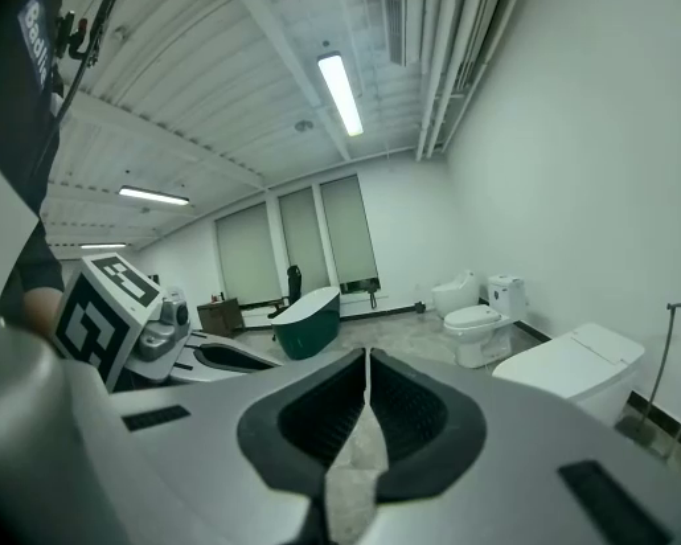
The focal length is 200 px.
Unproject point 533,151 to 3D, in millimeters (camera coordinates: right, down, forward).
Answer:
(1354, -840, 869)

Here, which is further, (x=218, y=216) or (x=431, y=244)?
(x=218, y=216)

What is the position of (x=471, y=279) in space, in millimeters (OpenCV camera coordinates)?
(1611, 123, 2171)

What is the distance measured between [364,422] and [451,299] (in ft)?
5.834

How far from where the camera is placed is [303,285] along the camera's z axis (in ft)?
11.640

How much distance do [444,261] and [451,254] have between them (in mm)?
148

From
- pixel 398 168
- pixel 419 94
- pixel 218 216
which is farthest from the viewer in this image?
pixel 218 216

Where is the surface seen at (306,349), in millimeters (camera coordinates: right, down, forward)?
(-406, 893, 2289)

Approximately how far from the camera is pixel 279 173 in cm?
318.8

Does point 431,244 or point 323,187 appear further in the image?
point 323,187

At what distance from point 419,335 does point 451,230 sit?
1675 millimetres

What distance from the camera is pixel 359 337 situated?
8.482 ft

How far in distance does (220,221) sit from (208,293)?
1479 mm

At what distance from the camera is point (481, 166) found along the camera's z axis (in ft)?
5.421

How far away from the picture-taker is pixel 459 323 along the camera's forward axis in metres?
1.326

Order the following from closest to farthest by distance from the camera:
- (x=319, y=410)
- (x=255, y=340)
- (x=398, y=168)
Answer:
(x=319, y=410), (x=398, y=168), (x=255, y=340)

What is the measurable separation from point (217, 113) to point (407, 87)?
2091mm

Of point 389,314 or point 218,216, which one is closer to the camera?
point 389,314

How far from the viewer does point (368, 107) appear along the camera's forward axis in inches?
75.22

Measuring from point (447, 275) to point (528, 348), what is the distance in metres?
1.732

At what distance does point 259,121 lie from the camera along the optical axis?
1873mm

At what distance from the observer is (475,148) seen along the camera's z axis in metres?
1.666

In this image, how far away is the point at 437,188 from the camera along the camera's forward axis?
2724 mm
